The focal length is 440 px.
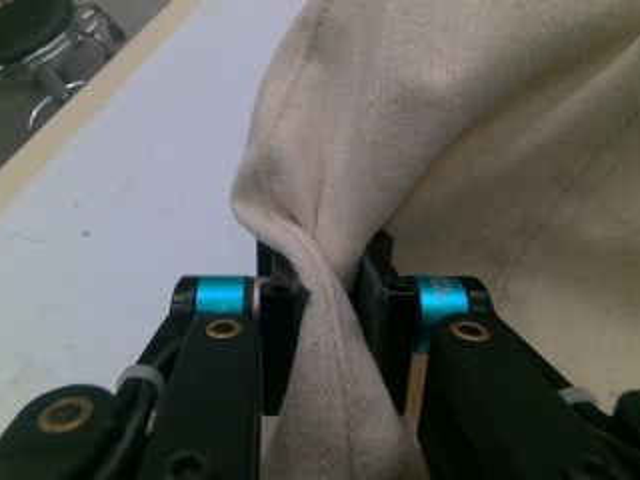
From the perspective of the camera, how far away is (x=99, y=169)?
345 mm

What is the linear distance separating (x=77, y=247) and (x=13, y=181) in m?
0.124

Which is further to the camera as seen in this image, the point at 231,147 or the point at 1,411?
the point at 231,147

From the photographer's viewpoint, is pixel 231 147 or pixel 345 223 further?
pixel 231 147

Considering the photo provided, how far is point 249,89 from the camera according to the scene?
0.375m

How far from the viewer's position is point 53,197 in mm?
335

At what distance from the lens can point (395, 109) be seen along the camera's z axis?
94 millimetres

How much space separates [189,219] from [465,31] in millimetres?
246

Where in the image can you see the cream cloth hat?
(493,151)

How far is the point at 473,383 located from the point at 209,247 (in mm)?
245

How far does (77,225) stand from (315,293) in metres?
0.294

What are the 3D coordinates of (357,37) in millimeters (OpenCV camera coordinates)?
(8, -46, 99)

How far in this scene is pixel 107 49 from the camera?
1.622 meters

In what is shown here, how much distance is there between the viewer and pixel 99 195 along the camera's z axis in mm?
329

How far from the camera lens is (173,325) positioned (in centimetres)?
7.9

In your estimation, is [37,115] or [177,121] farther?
[37,115]

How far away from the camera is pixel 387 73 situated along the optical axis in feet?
0.308

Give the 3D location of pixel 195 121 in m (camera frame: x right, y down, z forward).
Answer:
(-0.107, -0.101, 0.361)
